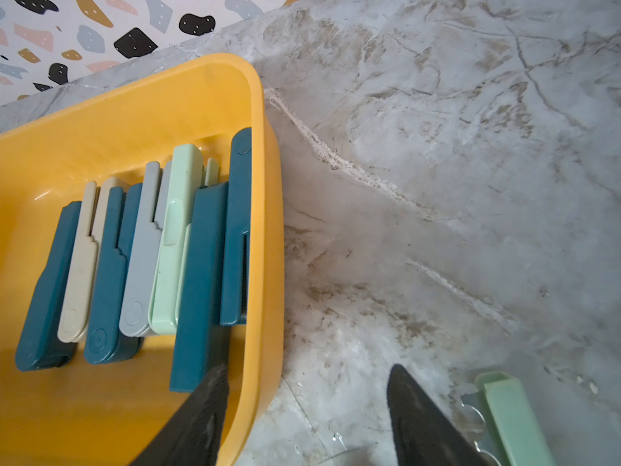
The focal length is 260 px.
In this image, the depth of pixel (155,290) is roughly 18.9 centimeters.
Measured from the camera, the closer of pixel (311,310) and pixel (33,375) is pixel (311,310).
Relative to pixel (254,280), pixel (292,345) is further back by 5.7 centimeters.
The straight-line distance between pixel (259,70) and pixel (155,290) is 22.3 centimeters.
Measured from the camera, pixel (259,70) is 27.2 centimeters away.
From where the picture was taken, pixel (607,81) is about 17.3 centimeters away.
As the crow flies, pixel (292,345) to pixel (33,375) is 24.8 centimeters.
